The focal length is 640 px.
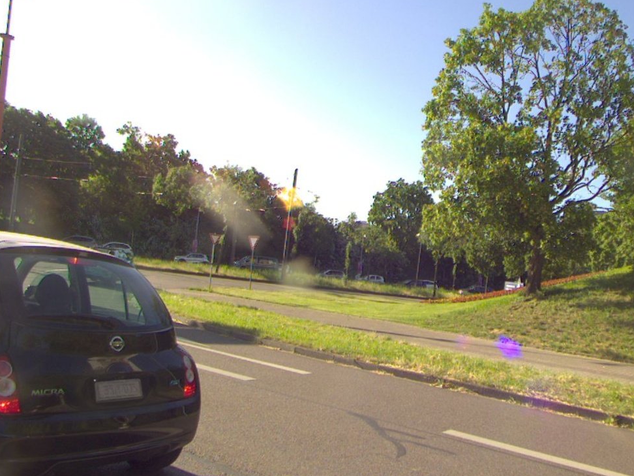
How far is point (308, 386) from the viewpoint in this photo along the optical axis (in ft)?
30.0

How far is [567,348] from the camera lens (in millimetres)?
16862

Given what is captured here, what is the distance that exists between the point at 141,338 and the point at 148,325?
153mm

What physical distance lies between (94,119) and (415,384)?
243 ft

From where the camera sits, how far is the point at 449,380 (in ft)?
34.0

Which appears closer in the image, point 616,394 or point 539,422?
point 539,422

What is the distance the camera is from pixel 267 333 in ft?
45.2

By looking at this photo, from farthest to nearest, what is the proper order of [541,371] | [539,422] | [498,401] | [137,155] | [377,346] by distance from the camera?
1. [137,155]
2. [377,346]
3. [541,371]
4. [498,401]
5. [539,422]

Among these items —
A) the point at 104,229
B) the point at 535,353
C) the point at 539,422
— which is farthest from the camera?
the point at 104,229

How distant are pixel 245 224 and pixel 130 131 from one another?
1724cm

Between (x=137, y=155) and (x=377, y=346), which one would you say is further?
(x=137, y=155)

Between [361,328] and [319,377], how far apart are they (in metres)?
9.67

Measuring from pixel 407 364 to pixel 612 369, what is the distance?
18.7 feet

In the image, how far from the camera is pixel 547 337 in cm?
1845

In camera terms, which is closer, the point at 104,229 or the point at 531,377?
the point at 531,377

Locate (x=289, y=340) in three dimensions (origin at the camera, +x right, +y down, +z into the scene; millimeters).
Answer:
(-535, 2012, 13104)

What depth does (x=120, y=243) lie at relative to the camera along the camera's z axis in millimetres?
74562

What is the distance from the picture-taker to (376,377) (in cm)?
1060

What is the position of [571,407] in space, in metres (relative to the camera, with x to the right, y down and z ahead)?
(3.78, 2.41, 9.14)

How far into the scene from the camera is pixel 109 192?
74.7m

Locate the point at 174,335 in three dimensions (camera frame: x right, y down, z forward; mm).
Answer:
(-972, 653, 4490)

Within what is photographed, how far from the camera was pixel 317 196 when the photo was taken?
209 ft

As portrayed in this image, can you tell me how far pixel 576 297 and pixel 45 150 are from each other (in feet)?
193
